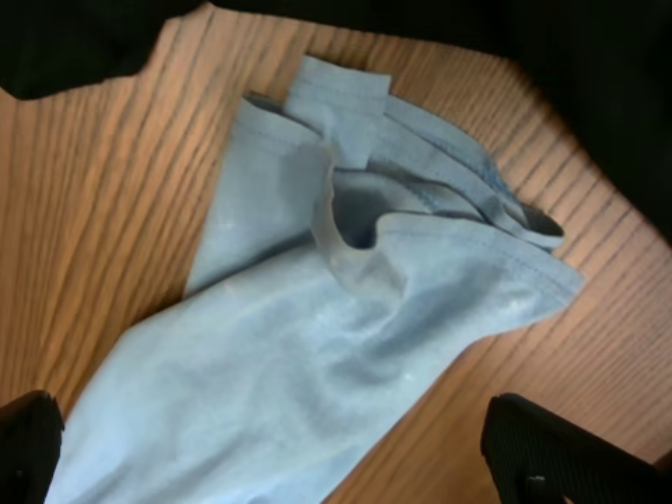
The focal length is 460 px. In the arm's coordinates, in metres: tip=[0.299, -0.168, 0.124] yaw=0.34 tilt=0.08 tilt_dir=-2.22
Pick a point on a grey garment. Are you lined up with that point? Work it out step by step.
Grey garment: pixel (249, 391)
Spot straight below the gripper: (290, 206)
Gap right in the picture ≈ -0.021 m
Gap up in the picture ≈ -0.113 m
Picture right, in the arm's axes = (cos(yaw), sin(yaw)) = (cos(0.34), sin(0.34)) = (0.943, 0.333)
Picture up, in the arm's axes = (-sin(yaw), cos(yaw)) = (-0.333, 0.943)
Move = gap right · picture right + gap up · picture up = -0.021 · (0.943, 0.333) + (-0.113) · (-0.333, 0.943) = (0.018, -0.114) m
Target = tip + move = (0.299, -0.168) + (0.018, -0.114) = (0.317, -0.282) m
Distance to move = √(0.018² + (-0.114)²) = 0.115 m
Lined up (within 0.02 m)? 0.115 ≥ 0.02, so no
